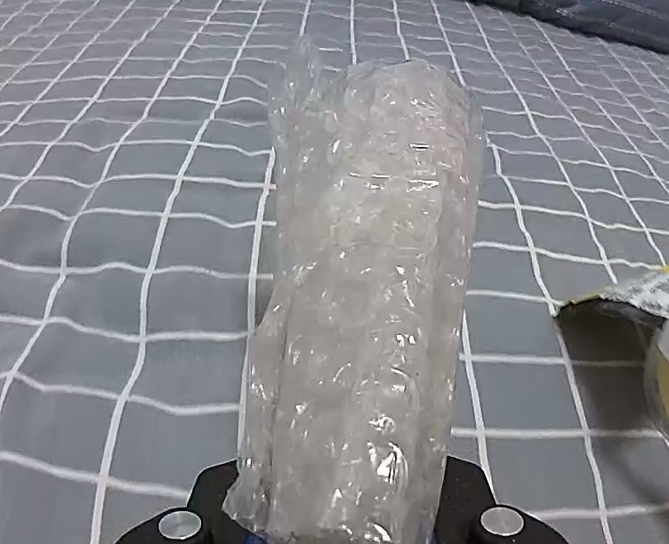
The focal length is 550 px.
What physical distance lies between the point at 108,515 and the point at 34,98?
13.60 inches

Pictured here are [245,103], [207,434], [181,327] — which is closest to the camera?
[207,434]

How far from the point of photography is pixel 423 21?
566mm

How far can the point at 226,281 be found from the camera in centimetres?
24.9

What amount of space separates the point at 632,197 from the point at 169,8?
494 millimetres

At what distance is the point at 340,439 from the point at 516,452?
0.502 feet

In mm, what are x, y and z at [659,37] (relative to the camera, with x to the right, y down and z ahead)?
(471, -346, 643)

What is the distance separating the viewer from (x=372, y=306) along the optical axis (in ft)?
0.315

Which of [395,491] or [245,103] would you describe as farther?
[245,103]

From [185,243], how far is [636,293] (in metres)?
0.210

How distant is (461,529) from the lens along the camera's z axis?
7.7 cm

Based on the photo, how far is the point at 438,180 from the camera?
4.64 inches

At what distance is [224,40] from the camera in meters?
0.473

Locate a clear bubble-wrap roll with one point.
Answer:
(364, 322)

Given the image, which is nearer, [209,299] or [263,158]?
[209,299]

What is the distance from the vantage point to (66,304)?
0.230 meters

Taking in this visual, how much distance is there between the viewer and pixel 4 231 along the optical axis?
254 mm

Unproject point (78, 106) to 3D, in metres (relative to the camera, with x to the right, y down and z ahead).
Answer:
(-0.191, -0.125, 0.366)
